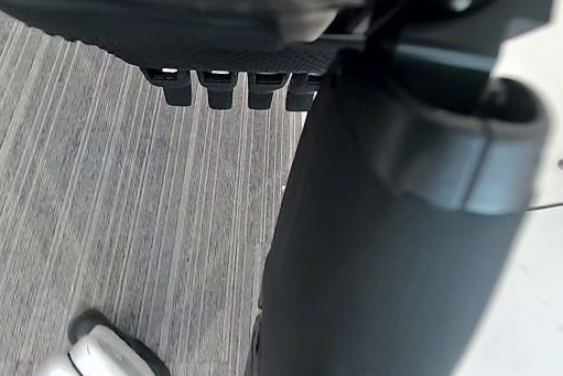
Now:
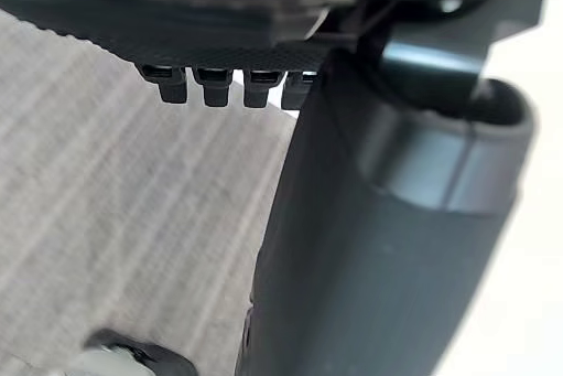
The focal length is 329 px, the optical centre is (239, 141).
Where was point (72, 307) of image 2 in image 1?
[41, 295]
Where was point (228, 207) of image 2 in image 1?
[169, 153]
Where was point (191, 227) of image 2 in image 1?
[138, 182]
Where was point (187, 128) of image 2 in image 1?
[100, 85]
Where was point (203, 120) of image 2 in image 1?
[114, 72]
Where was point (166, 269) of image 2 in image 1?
[127, 228]
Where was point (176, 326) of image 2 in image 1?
[154, 273]
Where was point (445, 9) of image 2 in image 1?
moved
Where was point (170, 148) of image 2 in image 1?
[88, 110]
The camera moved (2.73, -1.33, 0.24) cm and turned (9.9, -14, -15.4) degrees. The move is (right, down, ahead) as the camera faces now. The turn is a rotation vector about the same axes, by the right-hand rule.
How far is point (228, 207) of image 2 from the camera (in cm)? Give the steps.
Same point in image 1: (169, 153)
Lens distortion: small
Without the rotation = (169, 153) rotated by (-9.9, 14, 15.4) degrees = (241, 201)
Disparity in x = 241 − 228 = 13 px
Pixels from centre = 241 − 239 = 2 px
Depth = (focal length × move right − pixels from centre × move ahead) / disparity = (329 × 2.73 − 2 × 0.24) / 13 = (898.17 − 0.48) / 13 = 897.69 / 13 = 69.1 cm
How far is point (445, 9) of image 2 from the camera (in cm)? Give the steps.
Same point in image 1: it moved, so can't triangulate
Depth by eye ≈ 4.7 cm
